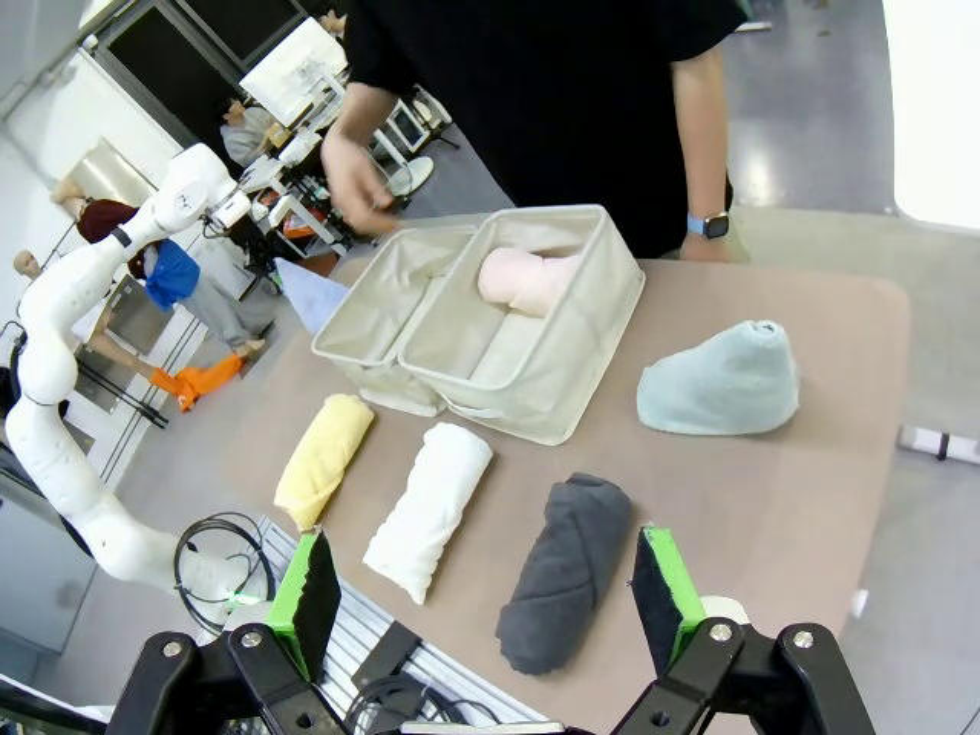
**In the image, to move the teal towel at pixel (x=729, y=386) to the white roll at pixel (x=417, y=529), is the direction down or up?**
down

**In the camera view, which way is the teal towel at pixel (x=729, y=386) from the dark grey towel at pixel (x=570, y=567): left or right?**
right

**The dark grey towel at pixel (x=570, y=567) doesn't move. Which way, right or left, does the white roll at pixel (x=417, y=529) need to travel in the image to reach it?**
right

